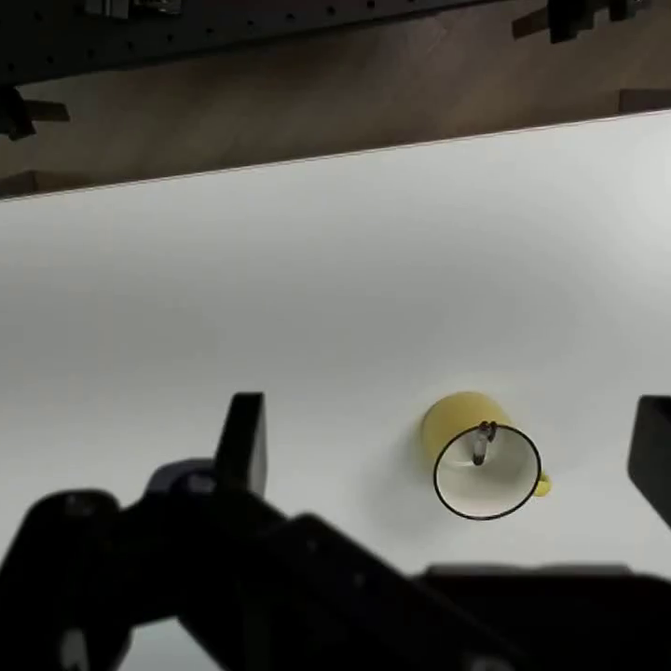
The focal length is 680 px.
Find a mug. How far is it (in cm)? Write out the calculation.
Location: (455, 419)
Edge pixels: (448, 395), (508, 513)
Apparent size = √((508 − 448)² + (513 − 395)²) = 132 px
Physical size ≈ 11.8 cm
Depth = focal length × physical size ÷ apparent size = 680 × 11.8 ÷ 132 = 60.8 cm
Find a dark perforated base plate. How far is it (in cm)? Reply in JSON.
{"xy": [144, 42], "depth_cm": 51.2}
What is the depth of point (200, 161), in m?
1.31
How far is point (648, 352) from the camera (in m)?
0.65
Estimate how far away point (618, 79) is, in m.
1.30
